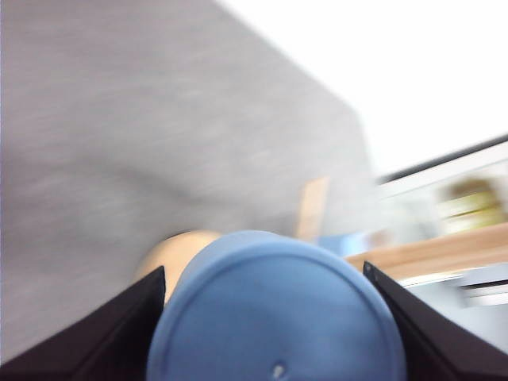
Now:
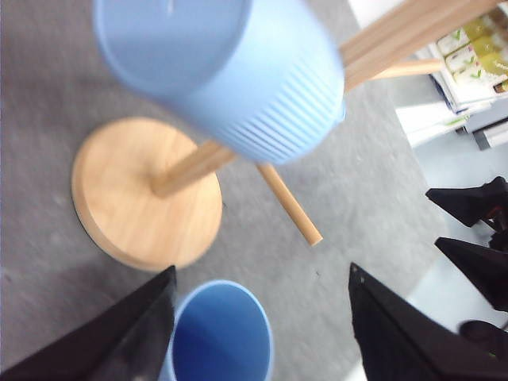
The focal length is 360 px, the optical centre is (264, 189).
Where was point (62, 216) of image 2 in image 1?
hidden
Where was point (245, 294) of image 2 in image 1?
out of view
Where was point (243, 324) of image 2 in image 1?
out of view
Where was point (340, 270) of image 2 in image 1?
out of view
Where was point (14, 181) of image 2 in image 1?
[104, 270]
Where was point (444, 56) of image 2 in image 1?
[451, 215]
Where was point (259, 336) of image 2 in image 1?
out of view
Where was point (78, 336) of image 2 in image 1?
on the gripper
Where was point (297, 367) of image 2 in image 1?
out of view
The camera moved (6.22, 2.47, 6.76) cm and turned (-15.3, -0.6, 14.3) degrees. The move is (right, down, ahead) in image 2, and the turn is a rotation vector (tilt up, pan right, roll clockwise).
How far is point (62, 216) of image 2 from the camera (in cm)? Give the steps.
Same point in image 1: hidden, so can't triangulate
Depth: about 30.0 cm
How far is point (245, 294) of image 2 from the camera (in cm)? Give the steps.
Same point in image 1: out of view, so can't triangulate
Depth: about 26.2 cm
